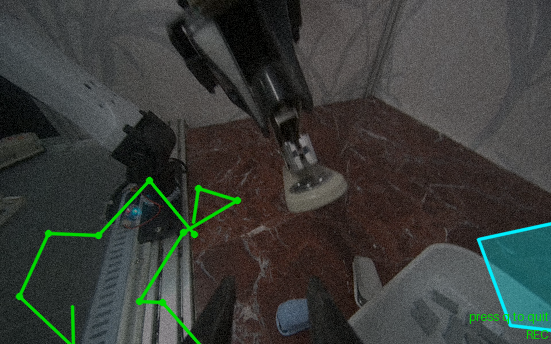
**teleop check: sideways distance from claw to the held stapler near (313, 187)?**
Right by 2.5 cm

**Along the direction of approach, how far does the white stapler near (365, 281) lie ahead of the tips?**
Approx. 10.3 cm

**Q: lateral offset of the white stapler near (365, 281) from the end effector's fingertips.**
Right by 12.8 cm

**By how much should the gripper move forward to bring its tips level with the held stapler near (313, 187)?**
Approx. 2.7 cm

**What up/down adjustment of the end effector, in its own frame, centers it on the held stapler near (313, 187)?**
Up by 3.4 cm

